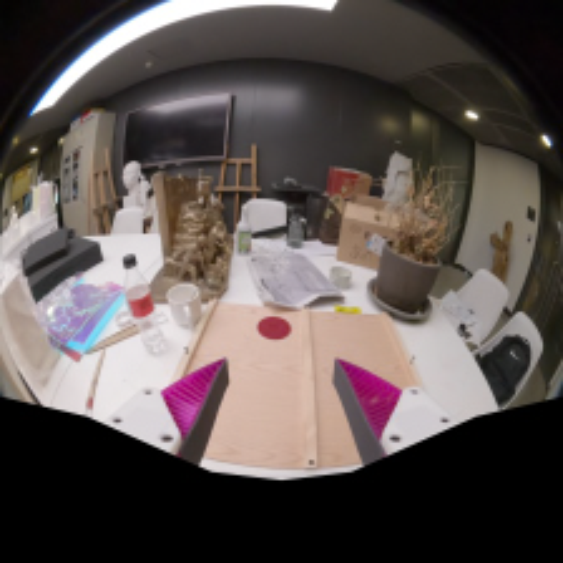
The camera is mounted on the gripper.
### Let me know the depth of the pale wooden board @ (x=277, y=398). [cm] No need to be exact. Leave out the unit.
39

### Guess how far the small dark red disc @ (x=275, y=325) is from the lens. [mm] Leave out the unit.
583

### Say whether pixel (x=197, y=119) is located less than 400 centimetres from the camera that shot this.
yes

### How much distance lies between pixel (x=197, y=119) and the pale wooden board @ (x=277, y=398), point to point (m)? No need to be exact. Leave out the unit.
2.66

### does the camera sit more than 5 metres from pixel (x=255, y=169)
no

